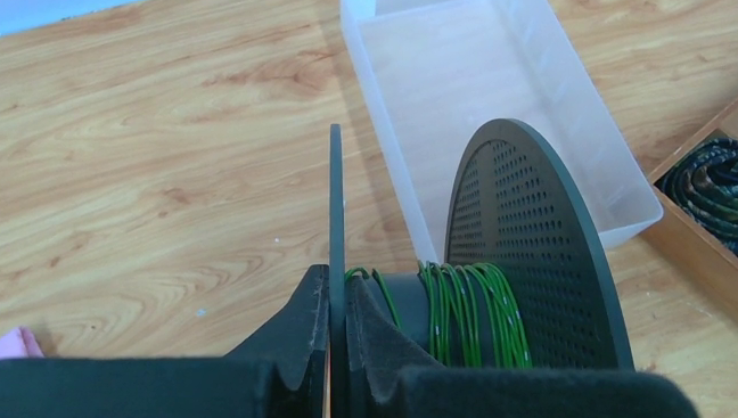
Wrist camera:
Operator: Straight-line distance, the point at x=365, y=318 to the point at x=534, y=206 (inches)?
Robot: approximately 3.2 inches
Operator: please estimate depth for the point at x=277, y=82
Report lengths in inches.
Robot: approximately 18.5 inches
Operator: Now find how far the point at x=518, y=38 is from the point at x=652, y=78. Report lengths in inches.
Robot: approximately 5.1 inches
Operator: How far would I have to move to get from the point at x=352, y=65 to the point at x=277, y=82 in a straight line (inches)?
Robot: approximately 2.9 inches
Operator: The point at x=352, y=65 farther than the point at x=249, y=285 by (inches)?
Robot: approximately 3.6 inches
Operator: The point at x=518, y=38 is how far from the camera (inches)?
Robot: approximately 19.6 inches
